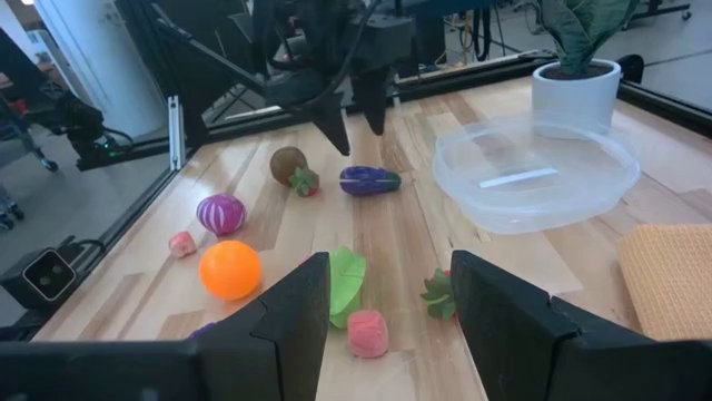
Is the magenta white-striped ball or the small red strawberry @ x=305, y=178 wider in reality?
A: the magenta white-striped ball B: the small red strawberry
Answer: A: the magenta white-striped ball
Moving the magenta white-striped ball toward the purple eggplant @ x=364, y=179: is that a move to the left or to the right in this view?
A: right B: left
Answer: A: right
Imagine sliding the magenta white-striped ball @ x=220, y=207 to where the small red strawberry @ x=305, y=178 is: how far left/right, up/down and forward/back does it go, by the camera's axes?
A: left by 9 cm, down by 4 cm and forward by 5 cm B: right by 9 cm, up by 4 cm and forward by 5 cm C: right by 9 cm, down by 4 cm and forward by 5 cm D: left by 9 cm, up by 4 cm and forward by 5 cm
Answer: B: right by 9 cm, up by 4 cm and forward by 5 cm
